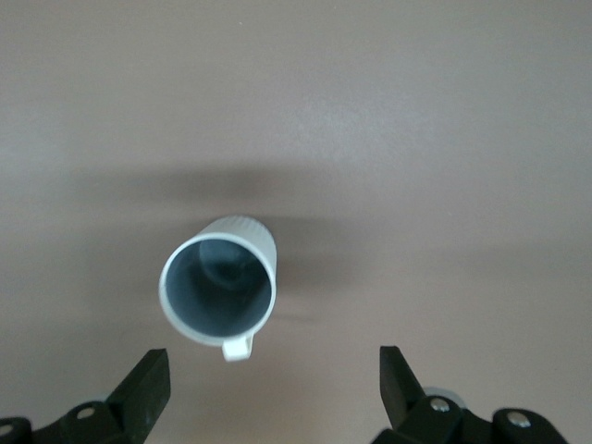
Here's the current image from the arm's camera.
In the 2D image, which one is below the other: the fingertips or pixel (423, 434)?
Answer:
Pixel (423, 434).
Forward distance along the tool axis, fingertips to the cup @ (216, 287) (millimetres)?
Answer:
178 mm.
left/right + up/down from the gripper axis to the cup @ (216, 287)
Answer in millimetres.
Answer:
Left 65 mm; down 22 mm.
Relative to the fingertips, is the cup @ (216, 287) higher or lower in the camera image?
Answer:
Higher.
